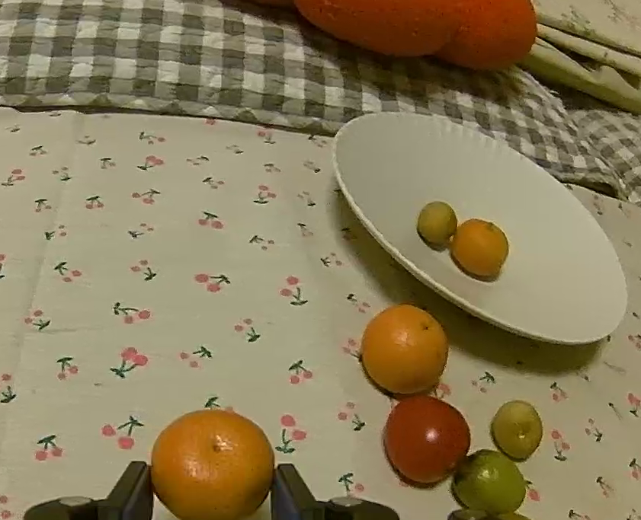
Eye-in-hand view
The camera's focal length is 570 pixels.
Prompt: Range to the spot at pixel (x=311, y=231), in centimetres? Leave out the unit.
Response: 34.1

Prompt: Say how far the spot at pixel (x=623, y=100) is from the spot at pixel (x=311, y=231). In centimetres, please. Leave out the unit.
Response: 53.9

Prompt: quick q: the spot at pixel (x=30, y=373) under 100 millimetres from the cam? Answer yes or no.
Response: No

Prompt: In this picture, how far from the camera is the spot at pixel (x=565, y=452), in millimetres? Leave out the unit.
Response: 278

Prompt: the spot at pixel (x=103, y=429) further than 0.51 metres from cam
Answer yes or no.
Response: No

